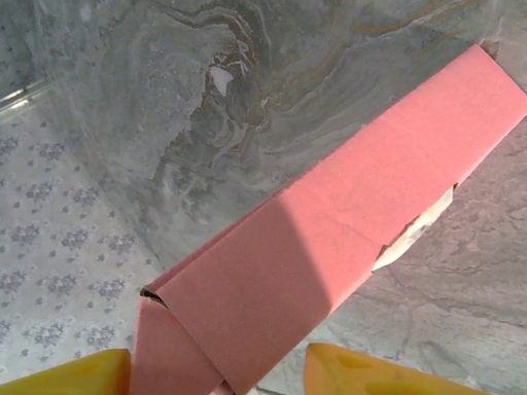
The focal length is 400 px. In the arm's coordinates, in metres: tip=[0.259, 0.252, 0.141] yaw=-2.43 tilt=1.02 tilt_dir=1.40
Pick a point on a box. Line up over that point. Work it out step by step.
Box: pixel (327, 245)
Going straight down, the gripper lands at: (507, 116)
Offset right in the picture ≈ -0.003 m
Offset up in the picture ≈ 0.013 m, after correcting for the viewing angle (in raw pixels, the point is below the landing spot)
Picture right, in the arm's axes = (cos(yaw), sin(yaw)) = (cos(-2.43), sin(-2.43)) = (-0.757, -0.653)
Picture up, in the arm's axes = (-sin(yaw), cos(yaw)) = (0.653, -0.757)
Move = offset right · picture right + offset up · picture up = -0.003 · (-0.757, -0.653) + 0.013 · (0.653, -0.757) = (0.011, -0.008) m
Target = tip + move = (0.259, 0.252) + (0.011, -0.008) = (0.270, 0.244) m
Length of the move = √(0.011² + (-0.008)²) = 0.014 m
Lined up before moving (within 0.02 m)? 0.014 < 0.02, so yes
